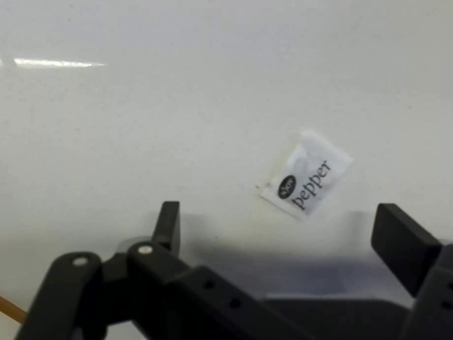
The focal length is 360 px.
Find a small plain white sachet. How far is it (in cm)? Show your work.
Position in the image: (304, 181)
Edges: (284, 210), (330, 142)
Apparent size = sqrt((330 - 284)^2 + (210 - 142)^2) = 82 px
True size ≈ 3.9 cm
Depth = focal length * true size / apparent size = 360 * 3.9 / 82 = 17.1 cm
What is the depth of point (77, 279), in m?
0.099
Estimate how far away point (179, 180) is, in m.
0.177
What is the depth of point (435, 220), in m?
0.177
